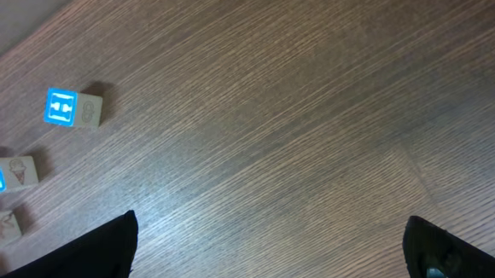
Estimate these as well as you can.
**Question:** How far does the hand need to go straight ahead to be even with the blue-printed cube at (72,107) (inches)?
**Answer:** 6.0

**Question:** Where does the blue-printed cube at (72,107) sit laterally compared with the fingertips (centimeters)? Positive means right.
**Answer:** -17.3

